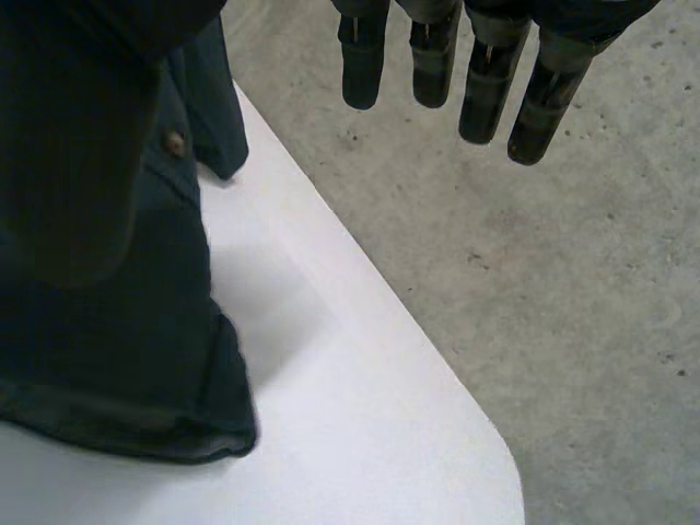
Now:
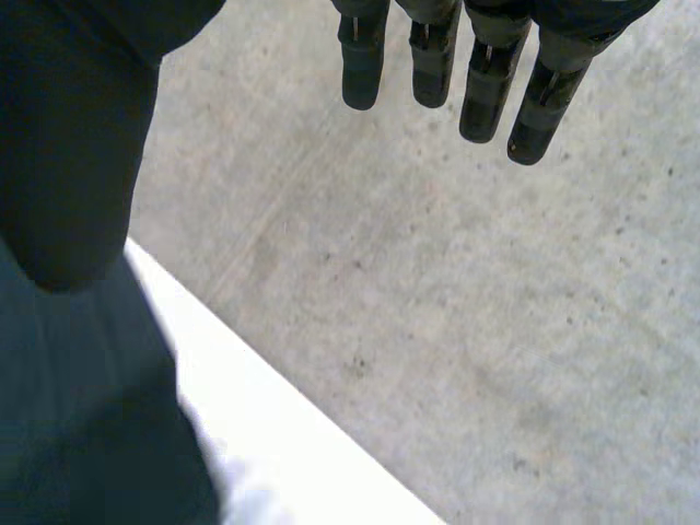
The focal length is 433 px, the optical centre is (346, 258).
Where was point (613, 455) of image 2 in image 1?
[559, 265]
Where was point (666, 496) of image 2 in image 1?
[591, 306]
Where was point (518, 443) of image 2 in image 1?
[479, 239]
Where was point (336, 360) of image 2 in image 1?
[331, 130]
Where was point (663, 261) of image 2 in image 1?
[687, 88]
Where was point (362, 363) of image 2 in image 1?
[355, 137]
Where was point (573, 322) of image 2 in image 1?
[571, 135]
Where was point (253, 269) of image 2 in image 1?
[266, 19]
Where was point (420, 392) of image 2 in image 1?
[403, 175]
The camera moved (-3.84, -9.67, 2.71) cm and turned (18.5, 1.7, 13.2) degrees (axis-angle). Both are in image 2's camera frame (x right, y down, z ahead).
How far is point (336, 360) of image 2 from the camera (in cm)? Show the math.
In image 1: (331, 130)
Lens distortion: small
With the camera's turn undone = (331, 130) rotated by (-18.5, -1.7, -13.2) degrees = (307, 280)
Parallax in y = 280 − 360 = -80 px
Pixels from centre = 280 − 258 = 22 px
Depth = (focal length × move down − pixels from centre × move ahead) ÷ parallax = (433 × (-9.67) − 22 × 2.71) ÷ (-80) = (-4187.11 − 59.62) ÷ (-80) = -4246.73 ÷ (-80) = 53.1 cm
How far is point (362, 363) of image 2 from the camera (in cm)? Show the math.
In image 1: (355, 137)
Lens distortion: small
With the camera's turn undone = (355, 137) rotated by (-18.5, -1.7, -13.2) degrees = (331, 281)
Parallax in y = 281 − 363 = -82 px
Pixels from centre = 281 − 258 = 23 px
Depth = (focal length × move down − pixels from centre × move ahead) ÷ parallax = (433 × (-9.67) − 23 × 2.71) ÷ (-82) = (-4187.11 − 62.33) ÷ (-82) = -4249.44 ÷ (-82) = 51.8 cm
